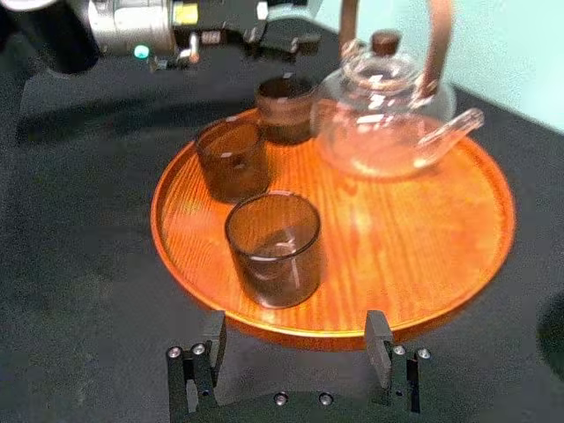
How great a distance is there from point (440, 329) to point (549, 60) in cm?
36.0

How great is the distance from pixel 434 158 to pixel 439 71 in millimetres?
76

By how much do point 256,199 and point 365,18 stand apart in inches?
21.71

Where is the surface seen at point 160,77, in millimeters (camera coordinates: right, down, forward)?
(-213, -240, 595)

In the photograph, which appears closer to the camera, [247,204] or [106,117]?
[247,204]

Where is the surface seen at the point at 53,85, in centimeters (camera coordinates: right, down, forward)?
(-41.5, -23.6, 61.9)

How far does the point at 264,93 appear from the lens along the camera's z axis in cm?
40.3

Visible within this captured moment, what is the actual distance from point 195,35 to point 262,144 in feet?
0.476

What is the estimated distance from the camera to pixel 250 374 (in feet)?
0.732

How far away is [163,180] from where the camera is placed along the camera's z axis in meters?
0.357

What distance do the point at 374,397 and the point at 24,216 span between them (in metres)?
0.380

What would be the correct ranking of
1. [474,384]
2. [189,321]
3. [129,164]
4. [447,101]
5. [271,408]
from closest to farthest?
[271,408] < [474,384] < [189,321] < [447,101] < [129,164]

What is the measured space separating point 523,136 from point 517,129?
13 mm

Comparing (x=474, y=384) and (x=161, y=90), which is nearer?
(x=474, y=384)

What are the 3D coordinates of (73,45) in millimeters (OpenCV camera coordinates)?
(-212, -173, 345)

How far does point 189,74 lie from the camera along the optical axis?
0.593m

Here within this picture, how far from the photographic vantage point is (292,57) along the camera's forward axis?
359 mm

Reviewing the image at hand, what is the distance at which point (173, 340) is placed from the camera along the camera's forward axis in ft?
0.803

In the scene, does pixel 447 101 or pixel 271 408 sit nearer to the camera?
pixel 271 408

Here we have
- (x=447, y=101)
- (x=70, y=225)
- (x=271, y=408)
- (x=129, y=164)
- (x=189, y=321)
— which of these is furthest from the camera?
(x=129, y=164)

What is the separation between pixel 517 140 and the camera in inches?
14.91

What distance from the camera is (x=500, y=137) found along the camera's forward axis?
15.18 inches

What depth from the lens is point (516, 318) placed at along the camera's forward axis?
9.22 inches
